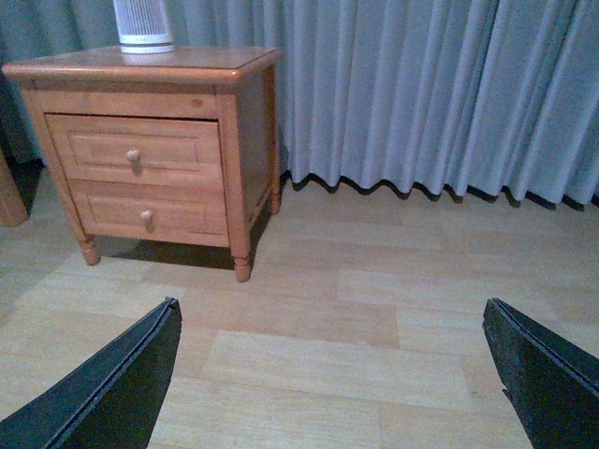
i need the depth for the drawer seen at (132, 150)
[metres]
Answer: 0.77
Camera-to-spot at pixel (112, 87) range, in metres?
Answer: 0.71
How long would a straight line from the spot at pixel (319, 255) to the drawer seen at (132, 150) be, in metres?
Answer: 0.54
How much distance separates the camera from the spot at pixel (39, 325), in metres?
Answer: 0.80
